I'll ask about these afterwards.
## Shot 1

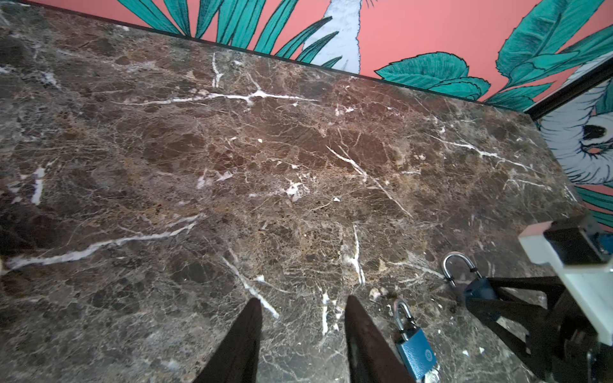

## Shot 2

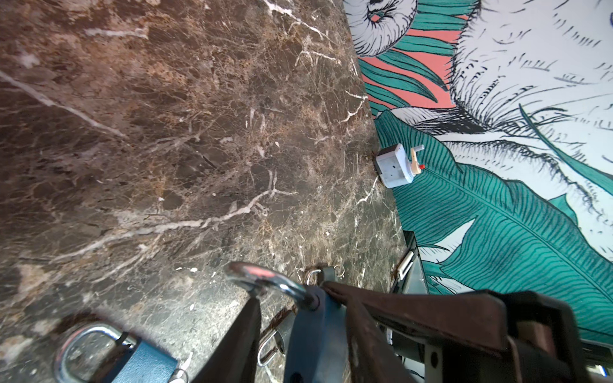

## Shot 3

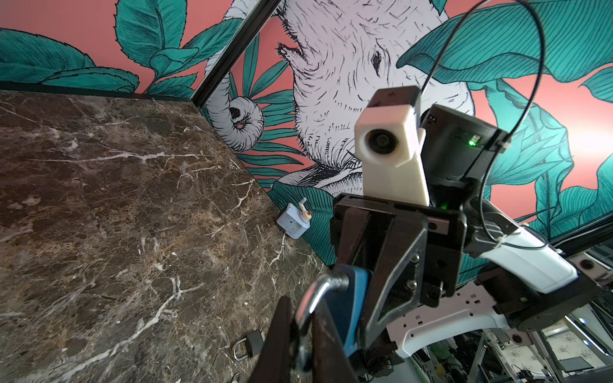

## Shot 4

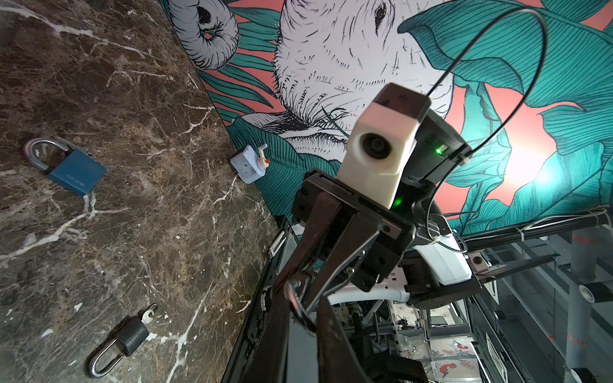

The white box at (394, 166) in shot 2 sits 49.1 cm from the camera.
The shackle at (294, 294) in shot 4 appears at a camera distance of 9.4 cm.
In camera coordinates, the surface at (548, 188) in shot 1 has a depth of 48.2 cm.
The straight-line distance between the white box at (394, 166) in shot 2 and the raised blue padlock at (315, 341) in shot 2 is 45.7 cm.
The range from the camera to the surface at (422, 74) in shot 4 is 55.3 cm.
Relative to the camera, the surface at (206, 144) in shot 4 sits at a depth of 52.4 cm.
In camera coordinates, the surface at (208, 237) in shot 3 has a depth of 43.0 cm.
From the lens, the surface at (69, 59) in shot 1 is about 27.8 cm away.
